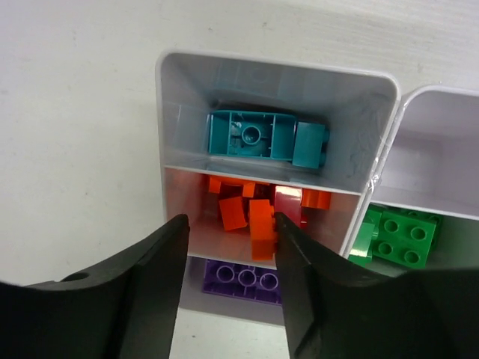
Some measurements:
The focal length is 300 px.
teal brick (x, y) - x=266, y=137
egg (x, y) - egg not found
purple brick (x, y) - x=243, y=280
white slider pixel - not in the image
